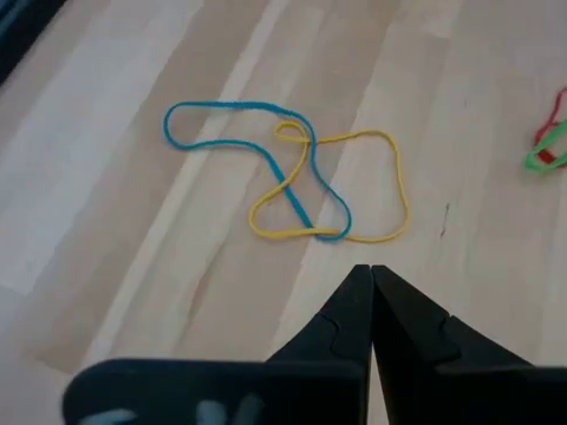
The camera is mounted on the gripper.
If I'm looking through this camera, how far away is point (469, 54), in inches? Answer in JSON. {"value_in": 11}
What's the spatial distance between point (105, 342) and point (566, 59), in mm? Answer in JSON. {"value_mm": 357}
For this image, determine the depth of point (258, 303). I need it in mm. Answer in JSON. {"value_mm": 217}
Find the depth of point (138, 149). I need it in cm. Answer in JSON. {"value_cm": 26}
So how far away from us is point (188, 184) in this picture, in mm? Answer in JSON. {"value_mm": 248}
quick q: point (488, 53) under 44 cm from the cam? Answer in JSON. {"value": true}
